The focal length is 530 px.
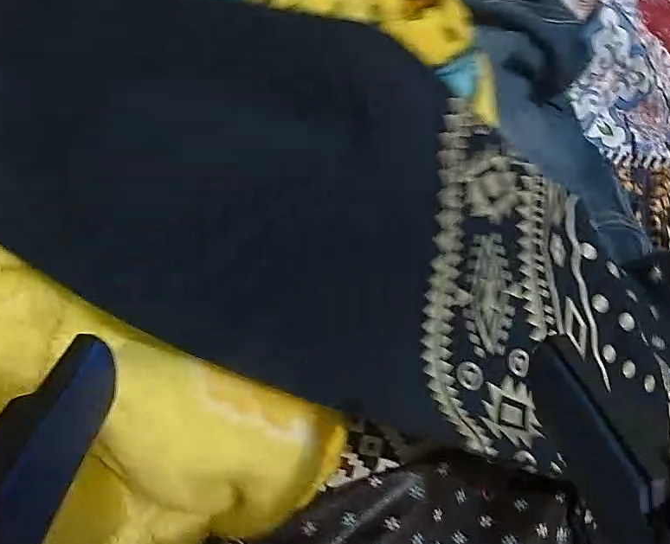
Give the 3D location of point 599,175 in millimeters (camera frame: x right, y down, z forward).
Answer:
(180, -60, 324)

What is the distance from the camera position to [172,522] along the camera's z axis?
14.9 cm

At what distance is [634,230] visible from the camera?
31.7cm

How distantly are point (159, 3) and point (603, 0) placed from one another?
0.336m

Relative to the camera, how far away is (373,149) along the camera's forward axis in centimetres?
15.6

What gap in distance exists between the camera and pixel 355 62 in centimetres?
15.1

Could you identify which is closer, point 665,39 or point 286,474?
point 286,474

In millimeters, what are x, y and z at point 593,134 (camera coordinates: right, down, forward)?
(200, -100, 365)

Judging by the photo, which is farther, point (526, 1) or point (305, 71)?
point (526, 1)

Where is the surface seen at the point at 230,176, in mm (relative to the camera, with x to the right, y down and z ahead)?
(-28, -26, 139)

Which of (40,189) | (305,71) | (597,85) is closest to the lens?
(40,189)

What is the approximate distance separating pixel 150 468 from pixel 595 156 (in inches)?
12.91

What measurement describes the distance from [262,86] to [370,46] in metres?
0.037

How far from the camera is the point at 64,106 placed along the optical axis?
12.7 centimetres

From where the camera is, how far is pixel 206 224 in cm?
13.8

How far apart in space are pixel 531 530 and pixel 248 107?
0.634 feet

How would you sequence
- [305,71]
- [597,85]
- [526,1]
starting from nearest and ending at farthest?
[305,71], [526,1], [597,85]

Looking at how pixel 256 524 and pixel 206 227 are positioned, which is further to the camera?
pixel 256 524

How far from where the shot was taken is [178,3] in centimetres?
13.7

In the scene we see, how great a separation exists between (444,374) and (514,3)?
0.217m

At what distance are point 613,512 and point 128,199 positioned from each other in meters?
0.130

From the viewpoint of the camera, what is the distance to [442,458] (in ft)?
0.683

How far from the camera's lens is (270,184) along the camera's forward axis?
14.3 cm
